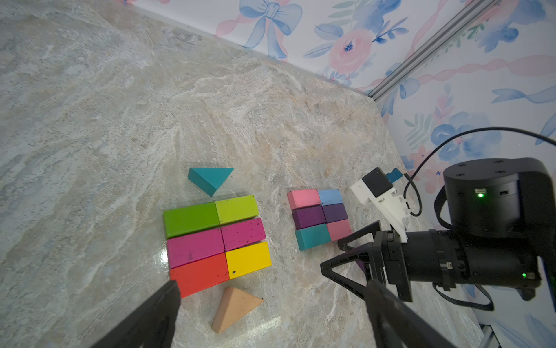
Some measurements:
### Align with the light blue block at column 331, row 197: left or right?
right

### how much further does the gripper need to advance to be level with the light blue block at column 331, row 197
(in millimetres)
about 256 millimeters

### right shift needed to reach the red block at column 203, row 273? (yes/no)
no

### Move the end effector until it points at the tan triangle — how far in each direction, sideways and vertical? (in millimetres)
left: 39 millimeters / down: 123 millimeters

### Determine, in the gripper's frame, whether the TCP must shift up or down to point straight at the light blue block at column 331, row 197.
down

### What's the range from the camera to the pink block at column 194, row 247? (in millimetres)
about 225 millimeters

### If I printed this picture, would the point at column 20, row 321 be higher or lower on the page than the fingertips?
lower

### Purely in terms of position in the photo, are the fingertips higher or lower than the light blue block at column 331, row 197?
lower

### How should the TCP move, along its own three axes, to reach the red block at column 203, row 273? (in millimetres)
left: 79 millimeters / down: 102 millimeters / forward: 88 millimeters

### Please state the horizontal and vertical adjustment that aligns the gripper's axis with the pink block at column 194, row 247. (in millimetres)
left: 92 millimeters / down: 81 millimeters

